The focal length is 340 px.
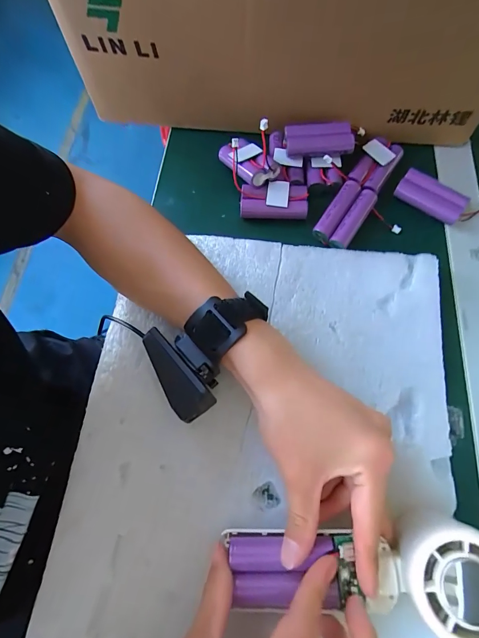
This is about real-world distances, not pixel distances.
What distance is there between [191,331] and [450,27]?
1.218ft

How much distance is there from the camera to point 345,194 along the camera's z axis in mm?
325

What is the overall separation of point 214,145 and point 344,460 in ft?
1.080

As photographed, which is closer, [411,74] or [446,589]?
[446,589]

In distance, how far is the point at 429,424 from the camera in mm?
270

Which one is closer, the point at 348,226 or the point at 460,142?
the point at 348,226

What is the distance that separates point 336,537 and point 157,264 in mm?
219

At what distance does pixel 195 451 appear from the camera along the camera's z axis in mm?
264

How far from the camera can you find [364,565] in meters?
0.199

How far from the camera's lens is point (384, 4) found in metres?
0.261

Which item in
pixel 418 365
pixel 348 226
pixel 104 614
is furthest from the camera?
pixel 348 226

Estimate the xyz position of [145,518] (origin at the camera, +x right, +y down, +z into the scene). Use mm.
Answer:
(-66, 139, 248)

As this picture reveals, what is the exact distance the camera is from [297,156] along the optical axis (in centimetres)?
33.7

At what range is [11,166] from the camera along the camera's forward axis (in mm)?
229

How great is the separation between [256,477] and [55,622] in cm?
15.4

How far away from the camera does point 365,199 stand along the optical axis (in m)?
0.325

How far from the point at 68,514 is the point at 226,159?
1.107ft

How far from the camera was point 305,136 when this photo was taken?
13.02 inches

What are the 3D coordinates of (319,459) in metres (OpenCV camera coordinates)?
(0.047, 0.083, 0.208)

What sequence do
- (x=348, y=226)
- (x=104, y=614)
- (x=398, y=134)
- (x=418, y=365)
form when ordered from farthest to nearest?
(x=398, y=134) > (x=348, y=226) > (x=418, y=365) > (x=104, y=614)

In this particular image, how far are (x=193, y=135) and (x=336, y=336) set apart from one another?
0.273 metres

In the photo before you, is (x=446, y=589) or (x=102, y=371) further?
(x=102, y=371)

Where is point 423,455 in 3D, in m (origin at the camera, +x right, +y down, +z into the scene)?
(0.139, 0.102, 0.262)
